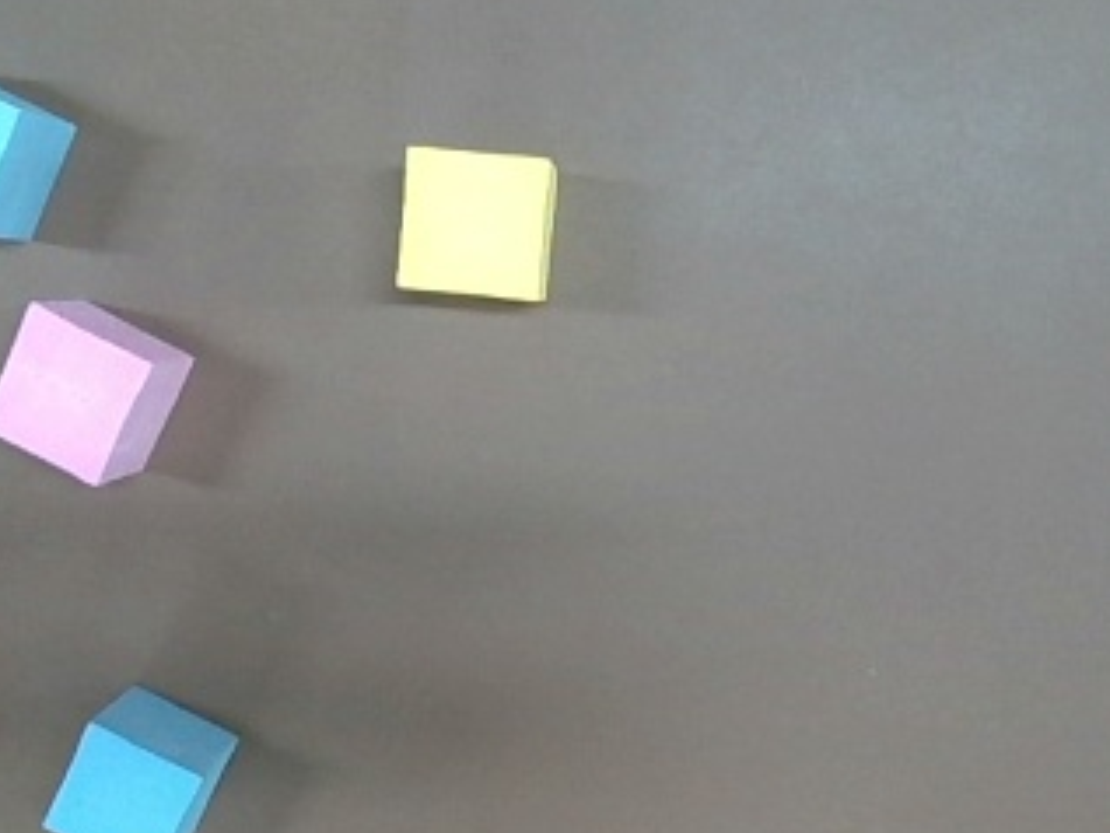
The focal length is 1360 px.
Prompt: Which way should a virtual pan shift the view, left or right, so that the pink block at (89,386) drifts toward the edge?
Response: right

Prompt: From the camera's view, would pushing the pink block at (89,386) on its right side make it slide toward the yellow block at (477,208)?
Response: no

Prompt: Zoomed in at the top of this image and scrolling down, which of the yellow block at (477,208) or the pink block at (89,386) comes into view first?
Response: the yellow block

